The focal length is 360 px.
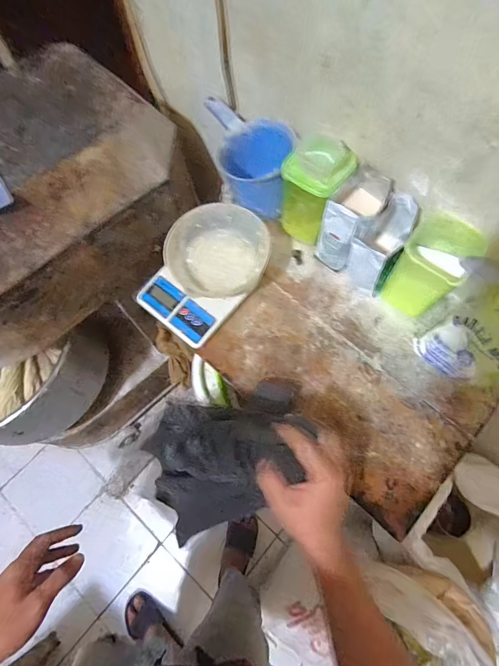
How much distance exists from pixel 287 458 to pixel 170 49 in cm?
74.3

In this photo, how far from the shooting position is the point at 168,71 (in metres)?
0.716

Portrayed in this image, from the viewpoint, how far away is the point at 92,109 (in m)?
0.604

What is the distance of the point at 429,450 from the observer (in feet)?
1.850

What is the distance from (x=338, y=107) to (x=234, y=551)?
1.362 m

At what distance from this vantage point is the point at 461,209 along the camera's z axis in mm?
509

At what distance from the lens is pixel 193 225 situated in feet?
2.058

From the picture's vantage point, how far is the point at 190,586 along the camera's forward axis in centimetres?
129.4

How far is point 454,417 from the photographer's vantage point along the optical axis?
57.7 centimetres

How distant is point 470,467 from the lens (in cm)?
94.5

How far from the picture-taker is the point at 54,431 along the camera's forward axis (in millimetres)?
1016

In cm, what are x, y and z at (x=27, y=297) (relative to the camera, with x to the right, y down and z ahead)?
(-40.8, -6.4, 66.1)

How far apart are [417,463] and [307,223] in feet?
1.424

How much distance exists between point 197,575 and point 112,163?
136.0 centimetres

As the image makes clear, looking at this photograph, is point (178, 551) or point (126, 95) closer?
point (126, 95)

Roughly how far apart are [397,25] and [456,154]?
0.164 m

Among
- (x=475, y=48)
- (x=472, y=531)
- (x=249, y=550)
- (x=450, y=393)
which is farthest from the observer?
(x=249, y=550)

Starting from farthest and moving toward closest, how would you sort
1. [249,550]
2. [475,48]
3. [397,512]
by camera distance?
[249,550]
[397,512]
[475,48]

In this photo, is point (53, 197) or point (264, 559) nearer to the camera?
point (53, 197)

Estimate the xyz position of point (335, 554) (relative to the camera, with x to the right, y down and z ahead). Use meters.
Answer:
(0.096, 0.248, 0.402)

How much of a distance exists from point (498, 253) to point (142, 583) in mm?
1490

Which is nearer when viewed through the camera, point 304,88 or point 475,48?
point 475,48

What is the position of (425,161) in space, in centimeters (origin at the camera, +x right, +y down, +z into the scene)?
(24.4, -23.8, 49.9)
